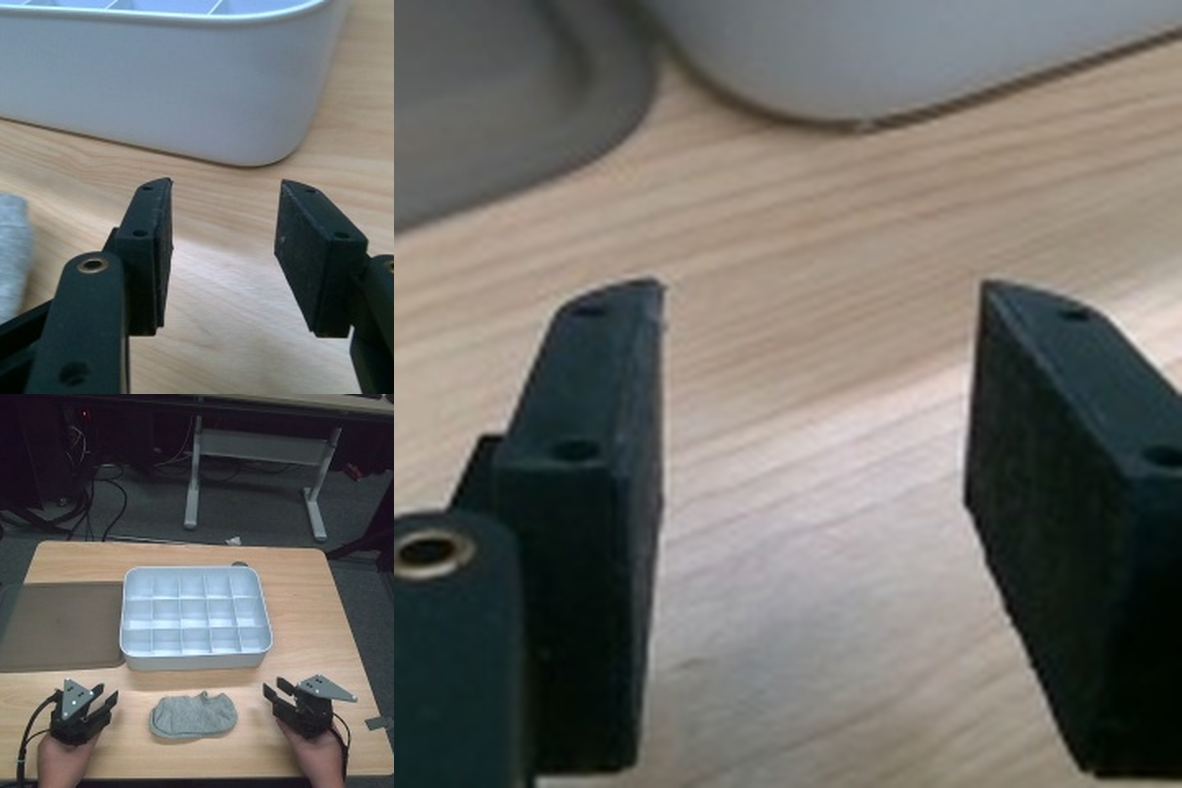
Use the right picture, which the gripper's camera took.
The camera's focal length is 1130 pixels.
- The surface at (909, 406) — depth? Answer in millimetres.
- 147 mm
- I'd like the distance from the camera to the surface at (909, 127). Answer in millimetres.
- 178 mm
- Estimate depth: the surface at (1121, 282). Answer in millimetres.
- 164 mm
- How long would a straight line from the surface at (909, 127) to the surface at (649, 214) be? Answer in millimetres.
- 46 mm
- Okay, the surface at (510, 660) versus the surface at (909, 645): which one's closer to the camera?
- the surface at (510, 660)
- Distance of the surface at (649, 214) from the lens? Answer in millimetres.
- 161 mm
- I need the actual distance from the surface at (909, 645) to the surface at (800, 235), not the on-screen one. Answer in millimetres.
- 62 mm
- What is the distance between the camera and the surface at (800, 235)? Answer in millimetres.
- 162 mm
